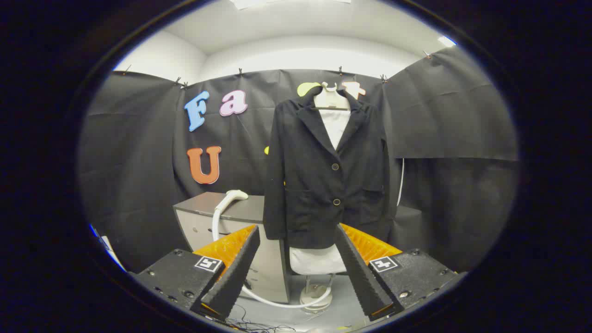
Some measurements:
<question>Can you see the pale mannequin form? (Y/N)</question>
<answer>Y</answer>
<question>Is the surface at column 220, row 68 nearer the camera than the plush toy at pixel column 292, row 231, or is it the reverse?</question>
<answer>I don't see a plush toy.</answer>
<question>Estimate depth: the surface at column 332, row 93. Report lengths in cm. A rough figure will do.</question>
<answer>51 cm</answer>
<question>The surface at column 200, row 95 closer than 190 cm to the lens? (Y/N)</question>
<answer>Y</answer>
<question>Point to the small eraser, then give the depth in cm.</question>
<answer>There isn't a small eraser in this view.</answer>
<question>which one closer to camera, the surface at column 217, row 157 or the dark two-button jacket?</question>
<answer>the dark two-button jacket</answer>
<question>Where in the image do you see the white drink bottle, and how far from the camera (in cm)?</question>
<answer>I can't spot any white drink bottle.</answer>
